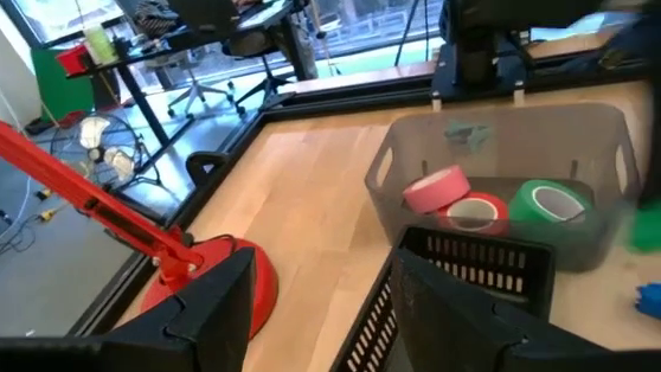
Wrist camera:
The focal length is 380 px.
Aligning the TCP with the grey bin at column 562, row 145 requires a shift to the right.
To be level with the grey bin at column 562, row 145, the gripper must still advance 0.271 m.
